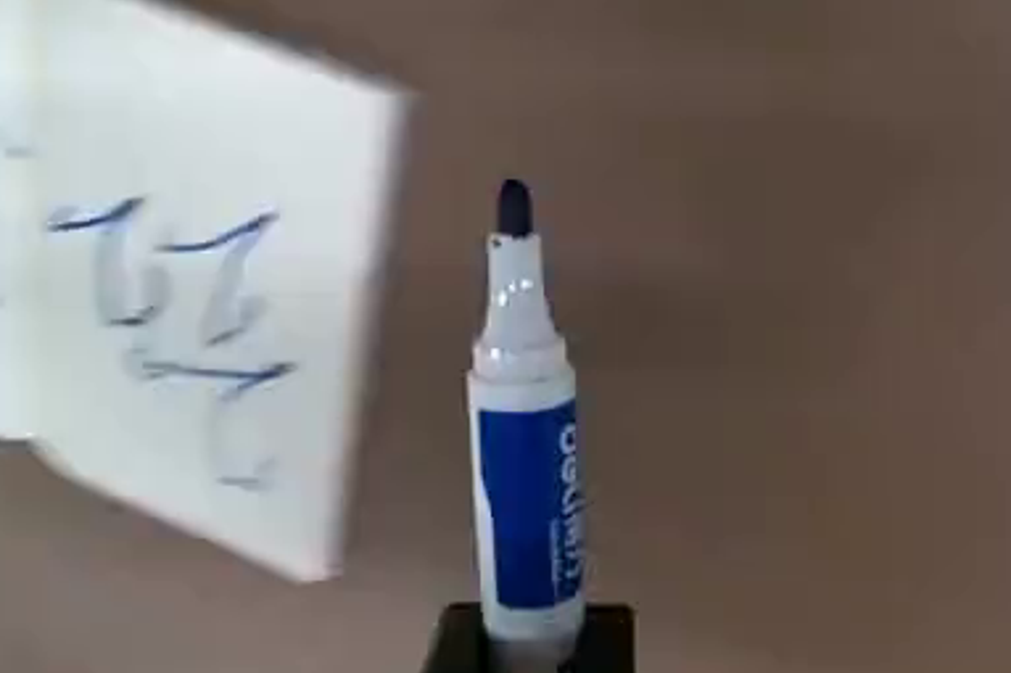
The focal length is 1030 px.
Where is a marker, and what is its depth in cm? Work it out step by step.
Location: (529, 502)
Endpoints: (479, 551), (584, 546)
Size in the image = √((584 − 479)² + (551 − 546)²) = 105 px
Real size ≈ 1.4 cm
Depth = focal length × real size ÷ size in the image = 1030 × 1.4 ÷ 105 = 13.7 cm
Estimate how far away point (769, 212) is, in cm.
28.4
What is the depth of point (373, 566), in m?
0.397
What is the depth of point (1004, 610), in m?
0.305
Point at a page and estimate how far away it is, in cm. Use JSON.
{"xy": [217, 164], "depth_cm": 34.3}
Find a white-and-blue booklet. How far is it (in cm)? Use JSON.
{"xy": [83, 207], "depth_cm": 36.9}
